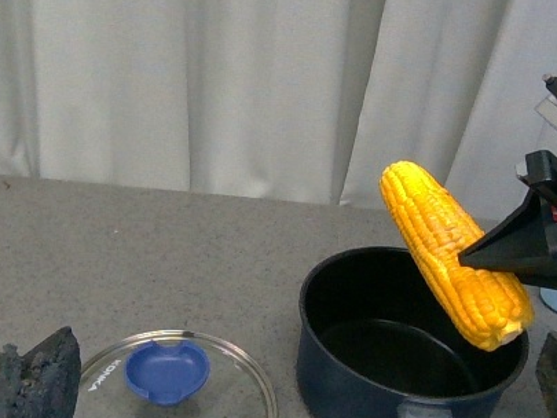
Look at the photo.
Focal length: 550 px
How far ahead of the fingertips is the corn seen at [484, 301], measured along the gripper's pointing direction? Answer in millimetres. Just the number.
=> 184
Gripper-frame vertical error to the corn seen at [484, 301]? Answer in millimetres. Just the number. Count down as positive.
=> 121
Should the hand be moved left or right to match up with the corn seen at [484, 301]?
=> right
